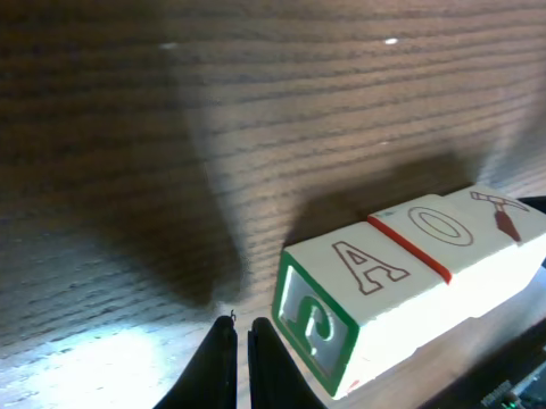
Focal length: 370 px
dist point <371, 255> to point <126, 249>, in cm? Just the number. 6.3
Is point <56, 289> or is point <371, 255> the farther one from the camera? point <371, 255>
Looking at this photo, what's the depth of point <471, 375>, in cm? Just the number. 37.5
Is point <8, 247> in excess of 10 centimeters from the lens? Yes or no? no
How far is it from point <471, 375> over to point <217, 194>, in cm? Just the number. 39.9
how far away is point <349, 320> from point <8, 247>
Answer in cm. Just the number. 6.9
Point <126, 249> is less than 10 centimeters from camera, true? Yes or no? yes
